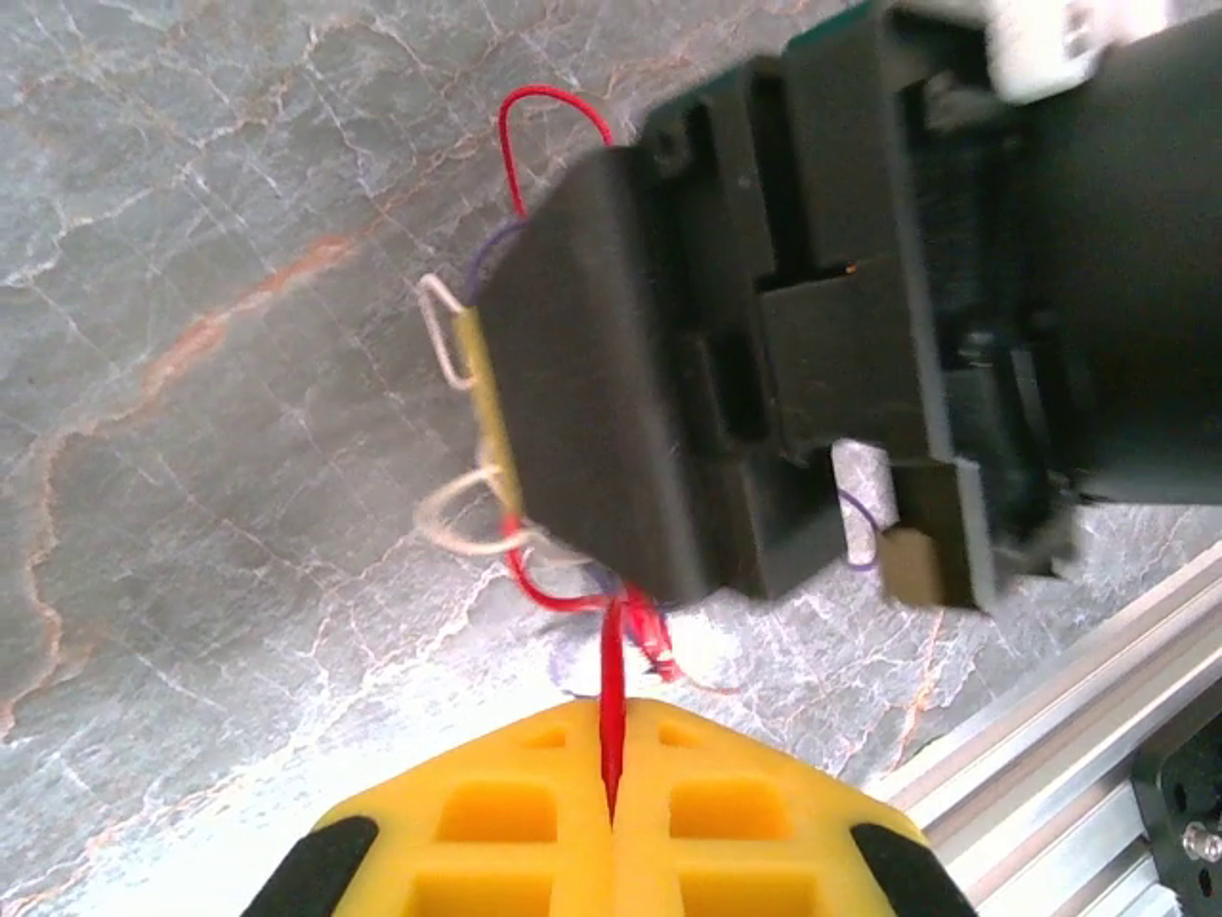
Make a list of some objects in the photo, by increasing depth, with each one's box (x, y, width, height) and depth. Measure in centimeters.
1. white string: [414, 466, 119, 90], 17.7 cm
2. silver aluminum rail: [871, 543, 351, 374], 24.8 cm

